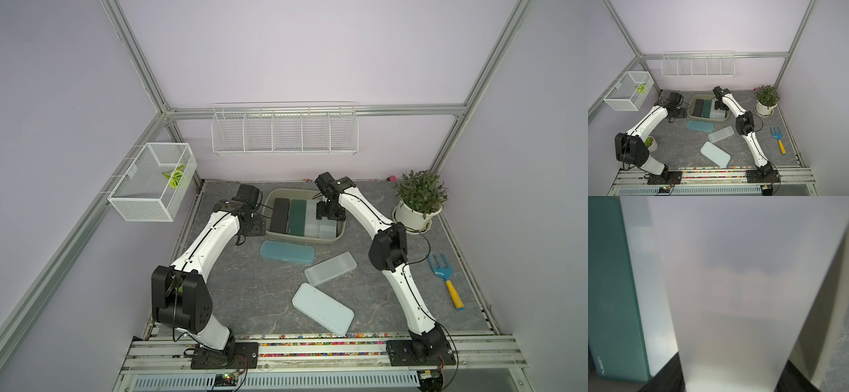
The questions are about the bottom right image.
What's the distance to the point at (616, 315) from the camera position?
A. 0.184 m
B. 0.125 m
B. 0.125 m
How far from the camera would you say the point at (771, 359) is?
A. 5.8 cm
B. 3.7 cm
A. 5.8 cm
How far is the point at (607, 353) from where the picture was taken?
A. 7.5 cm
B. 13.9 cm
B. 13.9 cm
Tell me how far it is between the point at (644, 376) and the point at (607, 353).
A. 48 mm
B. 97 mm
A. 48 mm
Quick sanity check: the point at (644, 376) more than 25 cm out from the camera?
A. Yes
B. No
B. No
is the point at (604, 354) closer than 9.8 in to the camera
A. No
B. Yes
B. Yes
